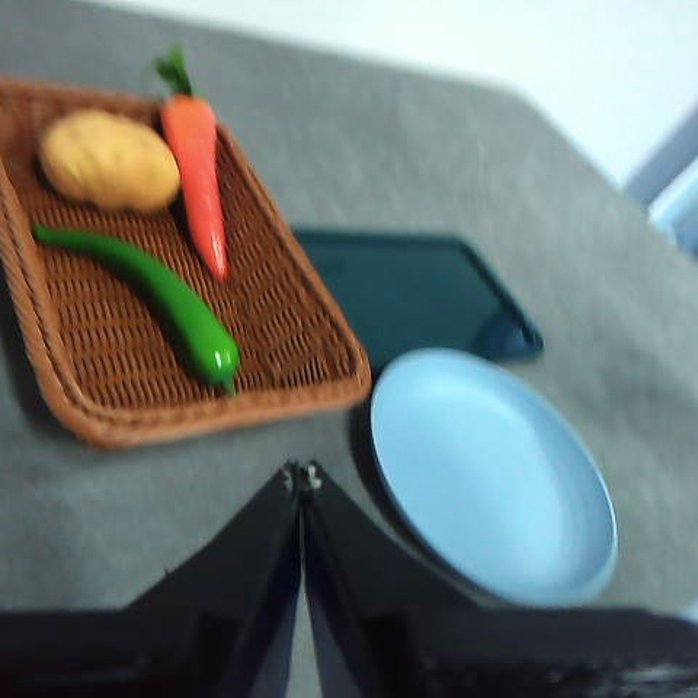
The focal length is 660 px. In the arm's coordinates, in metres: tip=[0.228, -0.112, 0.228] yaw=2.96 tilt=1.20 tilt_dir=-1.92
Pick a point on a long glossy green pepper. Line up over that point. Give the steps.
Long glossy green pepper: at (179, 306)
Spot straight below the gripper: below the image
Error right in the image ~ -0.010 m
Error up in the image ~ 0.231 m
Image right, in the arm's axes = (cos(yaw), sin(yaw)) = (cos(2.96), sin(2.96)) = (-0.984, 0.181)
Image up, in the arm's axes = (-sin(yaw), cos(yaw)) = (-0.181, -0.984)
Move = error right * image right + error up * image up = -0.010 * (-0.984, 0.181) + 0.231 * (-0.181, -0.984) = (-0.032, -0.229) m
New position = tip + move = (0.228, -0.112) + (-0.032, -0.229) = (0.196, -0.341) m
Length of the move = sqrt((-0.032)**2 + (-0.229)**2) = 0.231 m
Lined up before moving (within 0.02 m)? 0.231 >= 0.02, so no
